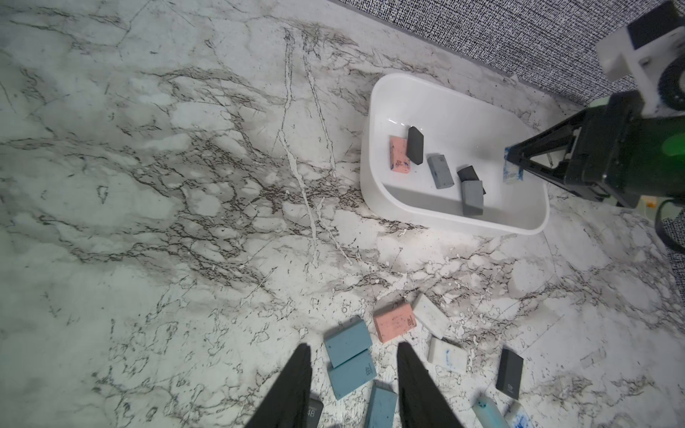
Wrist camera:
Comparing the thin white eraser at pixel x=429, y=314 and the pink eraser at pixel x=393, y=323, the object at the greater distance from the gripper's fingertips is the thin white eraser.
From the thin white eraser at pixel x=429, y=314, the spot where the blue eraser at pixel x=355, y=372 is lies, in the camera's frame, 0.08m to the left, 0.04m down and 0.04m back.
